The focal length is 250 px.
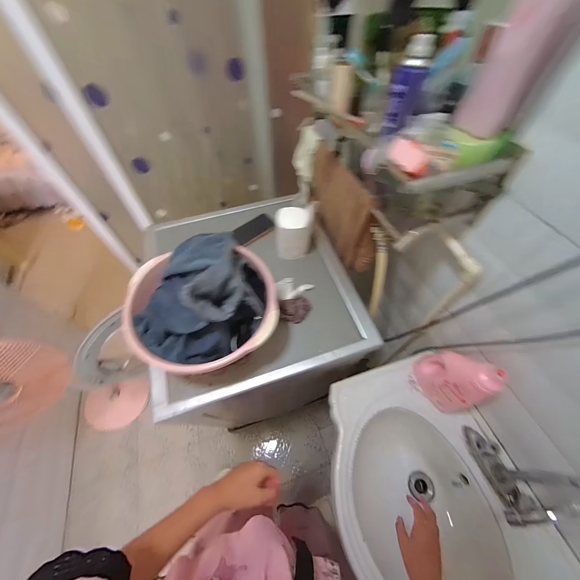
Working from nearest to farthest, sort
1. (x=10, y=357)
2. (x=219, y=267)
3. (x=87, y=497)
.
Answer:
(x=219, y=267)
(x=10, y=357)
(x=87, y=497)

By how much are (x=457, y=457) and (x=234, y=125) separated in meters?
1.219

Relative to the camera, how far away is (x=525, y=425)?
526mm

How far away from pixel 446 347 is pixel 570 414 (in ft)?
0.834

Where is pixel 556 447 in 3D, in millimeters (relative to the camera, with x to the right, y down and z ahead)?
(520, 307, 478)

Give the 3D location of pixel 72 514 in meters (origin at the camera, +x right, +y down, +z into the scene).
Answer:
(-0.954, 0.985, 1.077)

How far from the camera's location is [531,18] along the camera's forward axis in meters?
0.304

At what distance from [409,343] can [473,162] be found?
0.556m

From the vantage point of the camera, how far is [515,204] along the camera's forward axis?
0.435 meters

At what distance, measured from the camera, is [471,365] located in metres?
0.521

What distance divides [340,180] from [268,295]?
0.375 meters

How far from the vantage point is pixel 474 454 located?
0.595 meters

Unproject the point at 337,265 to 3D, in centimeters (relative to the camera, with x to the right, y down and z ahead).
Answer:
(13.9, -7.1, 71.1)

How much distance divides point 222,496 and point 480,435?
63.2 centimetres

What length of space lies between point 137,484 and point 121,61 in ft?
5.420

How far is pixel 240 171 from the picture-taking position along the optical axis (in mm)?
1007

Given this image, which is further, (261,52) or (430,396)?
(261,52)

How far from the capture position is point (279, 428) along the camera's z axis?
1.337m

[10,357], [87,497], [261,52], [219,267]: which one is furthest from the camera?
[87,497]

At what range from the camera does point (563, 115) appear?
13.64 inches

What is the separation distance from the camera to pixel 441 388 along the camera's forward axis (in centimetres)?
59.6

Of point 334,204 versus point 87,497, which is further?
point 87,497

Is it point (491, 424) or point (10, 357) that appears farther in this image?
point (10, 357)
